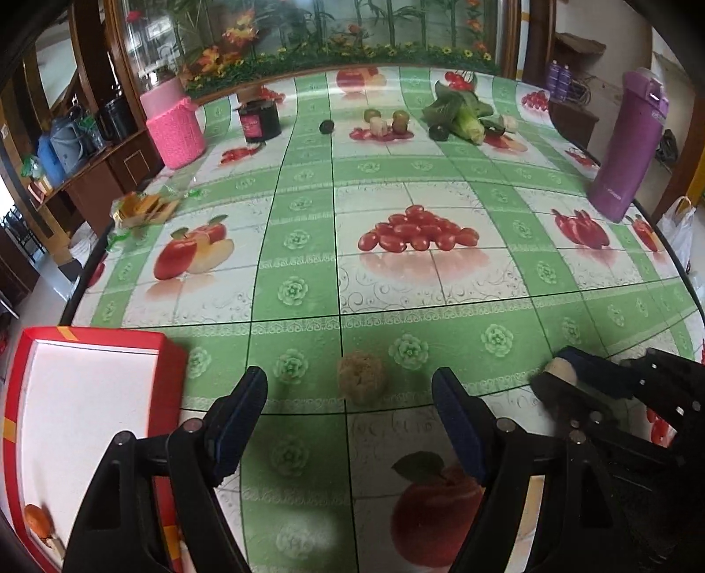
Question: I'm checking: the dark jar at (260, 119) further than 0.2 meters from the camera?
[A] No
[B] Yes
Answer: B

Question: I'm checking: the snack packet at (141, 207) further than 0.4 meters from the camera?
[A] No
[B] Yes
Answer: A

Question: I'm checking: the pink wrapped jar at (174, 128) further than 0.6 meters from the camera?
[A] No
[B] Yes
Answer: A

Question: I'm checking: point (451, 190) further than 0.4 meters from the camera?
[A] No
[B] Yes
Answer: A

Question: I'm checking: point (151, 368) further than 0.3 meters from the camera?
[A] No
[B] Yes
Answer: A

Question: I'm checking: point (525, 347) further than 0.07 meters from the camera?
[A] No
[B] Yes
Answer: B

